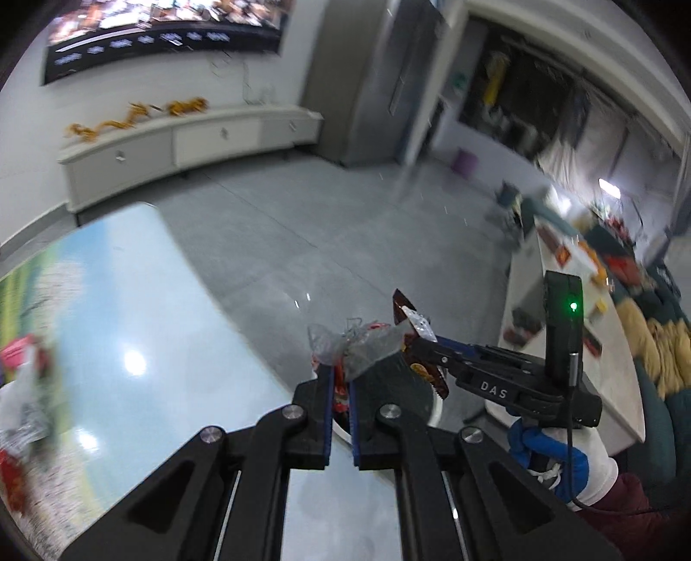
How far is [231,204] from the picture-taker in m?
1.20

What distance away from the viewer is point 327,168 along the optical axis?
185.7 centimetres

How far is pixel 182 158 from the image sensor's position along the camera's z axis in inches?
44.36

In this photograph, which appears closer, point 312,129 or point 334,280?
point 334,280

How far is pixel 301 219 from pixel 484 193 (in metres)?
2.78

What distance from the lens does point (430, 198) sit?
79.08 inches

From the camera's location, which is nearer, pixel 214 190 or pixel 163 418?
pixel 163 418

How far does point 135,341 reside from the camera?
187mm

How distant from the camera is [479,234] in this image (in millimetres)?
1781

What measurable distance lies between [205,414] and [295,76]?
229.4 cm

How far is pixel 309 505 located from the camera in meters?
0.14

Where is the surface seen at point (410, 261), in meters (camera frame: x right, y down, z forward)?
(0.325, -0.138, 1.230)

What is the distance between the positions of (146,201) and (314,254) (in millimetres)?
984

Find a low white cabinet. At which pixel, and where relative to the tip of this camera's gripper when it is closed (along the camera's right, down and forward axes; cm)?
[194,143], offset (-80.7, -84.6, 99.6)

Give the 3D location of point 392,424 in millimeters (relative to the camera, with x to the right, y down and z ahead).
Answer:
(16, 43, 77)

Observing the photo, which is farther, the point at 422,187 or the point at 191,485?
the point at 422,187

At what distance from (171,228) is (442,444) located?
1242 millimetres

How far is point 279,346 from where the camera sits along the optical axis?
2.432 feet
